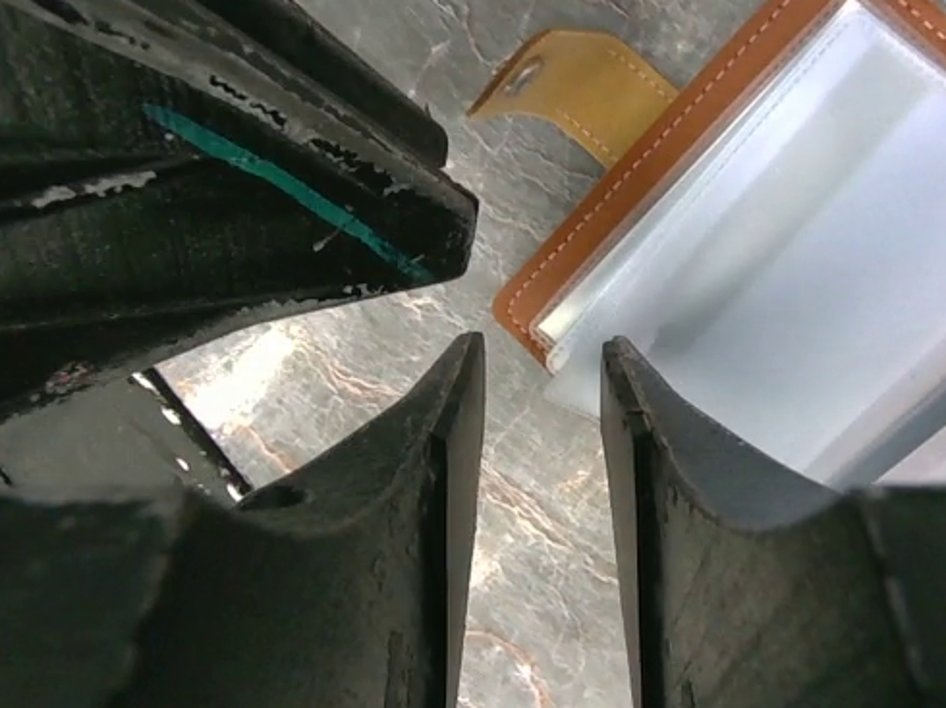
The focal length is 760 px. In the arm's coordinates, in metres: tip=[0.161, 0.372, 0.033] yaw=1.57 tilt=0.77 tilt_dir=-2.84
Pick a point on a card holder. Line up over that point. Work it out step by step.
Card holder: pixel (848, 226)
Where the gripper would land: (557, 336)
Gap right in the image ≈ 0.057 m
Gap up in the image ≈ 0.025 m
Image right, in the arm's axes = (cos(yaw), sin(yaw)) = (cos(1.57), sin(1.57)) = (0.001, 1.000)
Image up, in the arm's axes = (-sin(yaw), cos(yaw)) = (-1.000, 0.001)
Move = gap right × image right + gap up × image up = 0.057 × (0.001, 1.000) + 0.025 × (-1.000, 0.001) = (-0.025, 0.057) m
New position = tip + move = (0.161, 0.372) + (-0.025, 0.057) = (0.136, 0.429) m
Length of the move = √((-0.025)² + 0.057²) = 0.062 m
Lined up before the move (within 0.02 m)? 0.062 ≥ 0.02, so no
